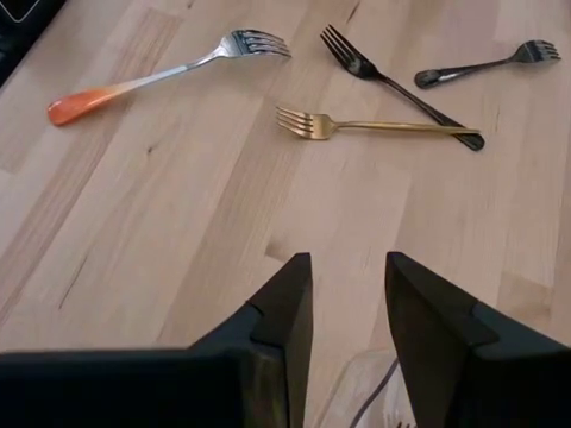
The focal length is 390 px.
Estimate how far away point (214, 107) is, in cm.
32.0
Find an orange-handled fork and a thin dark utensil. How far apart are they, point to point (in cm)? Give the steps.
Orange-handled fork: at (245, 42), depth ~ 31.5 cm
Thin dark utensil: at (537, 52), depth ~ 38.4 cm
Gap in the image plane ~ 28.3 cm
Depth gap = 38.4 - 31.5 = 6.9 cm
Straight-line distance = sqrt(gap in the image plane**2 + depth gap**2) = sqrt(28.3**2 + 6.9**2) = 29.1 cm
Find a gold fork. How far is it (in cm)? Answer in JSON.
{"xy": [314, 126], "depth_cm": 32.6}
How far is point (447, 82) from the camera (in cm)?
36.8
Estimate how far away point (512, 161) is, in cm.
35.3
